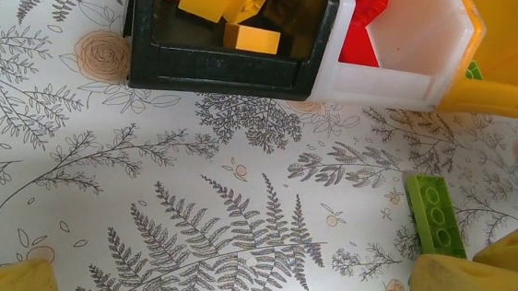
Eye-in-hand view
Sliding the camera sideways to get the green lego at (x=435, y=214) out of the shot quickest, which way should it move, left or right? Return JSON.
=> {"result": "left"}
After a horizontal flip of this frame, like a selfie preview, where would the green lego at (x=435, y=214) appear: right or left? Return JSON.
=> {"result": "left"}
